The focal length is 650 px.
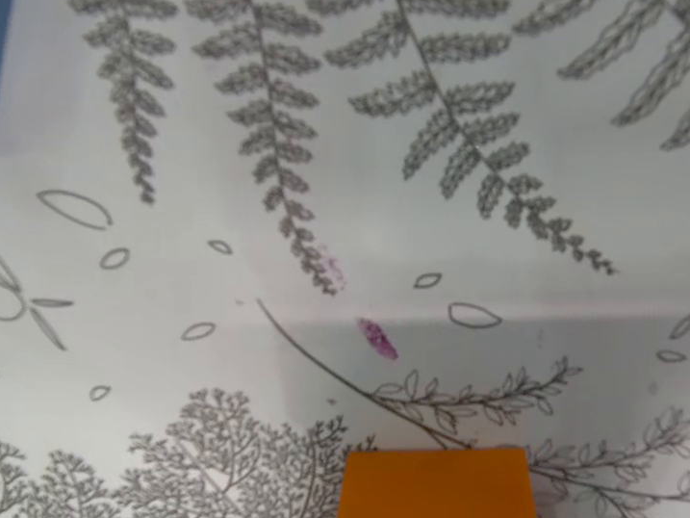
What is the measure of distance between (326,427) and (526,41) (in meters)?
0.066

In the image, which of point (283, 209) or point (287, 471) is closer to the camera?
point (283, 209)

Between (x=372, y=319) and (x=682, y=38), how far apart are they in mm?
57

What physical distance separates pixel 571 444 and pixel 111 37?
9.0cm

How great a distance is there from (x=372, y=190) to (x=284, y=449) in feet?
0.158

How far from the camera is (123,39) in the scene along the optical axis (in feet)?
0.295

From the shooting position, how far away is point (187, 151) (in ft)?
0.311

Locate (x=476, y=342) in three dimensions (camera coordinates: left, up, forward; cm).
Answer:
(-2.2, -1.3, 10.1)

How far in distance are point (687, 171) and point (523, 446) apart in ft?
0.167

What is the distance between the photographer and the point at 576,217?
91mm

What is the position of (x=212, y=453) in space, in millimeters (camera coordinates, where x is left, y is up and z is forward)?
(22, -32, 117)

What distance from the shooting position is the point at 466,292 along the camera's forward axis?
98mm

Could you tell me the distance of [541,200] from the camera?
0.297 ft

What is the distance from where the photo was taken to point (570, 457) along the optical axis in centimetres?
10.9

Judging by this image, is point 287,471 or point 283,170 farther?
point 287,471

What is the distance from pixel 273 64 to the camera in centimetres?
8.8

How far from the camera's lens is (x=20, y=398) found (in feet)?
0.382

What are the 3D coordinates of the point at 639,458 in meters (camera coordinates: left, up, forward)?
(-0.053, -0.034, 0.107)

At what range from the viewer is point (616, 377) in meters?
0.101
